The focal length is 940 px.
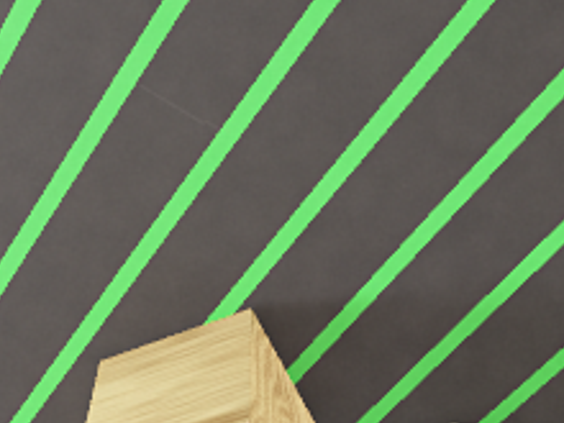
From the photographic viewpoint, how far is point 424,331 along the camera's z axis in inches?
6.64

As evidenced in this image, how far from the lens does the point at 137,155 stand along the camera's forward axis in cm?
15.0

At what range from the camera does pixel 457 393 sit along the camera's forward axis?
0.578ft

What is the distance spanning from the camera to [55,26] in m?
0.139
